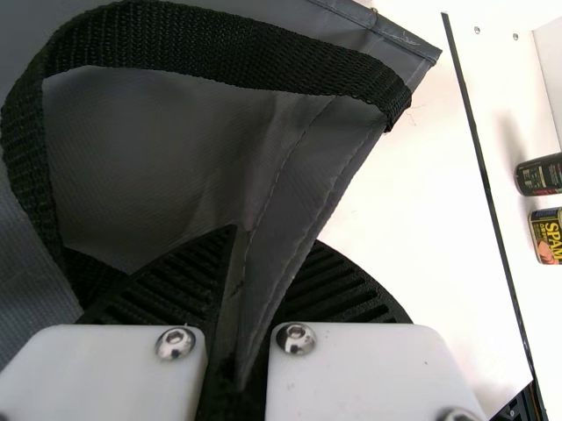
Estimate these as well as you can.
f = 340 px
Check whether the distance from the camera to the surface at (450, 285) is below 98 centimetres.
yep
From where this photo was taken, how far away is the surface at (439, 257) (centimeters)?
45.4
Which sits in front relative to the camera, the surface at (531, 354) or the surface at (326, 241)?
surface at (326, 241)
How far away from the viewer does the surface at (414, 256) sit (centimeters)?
42.9
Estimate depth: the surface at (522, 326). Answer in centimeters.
53.4
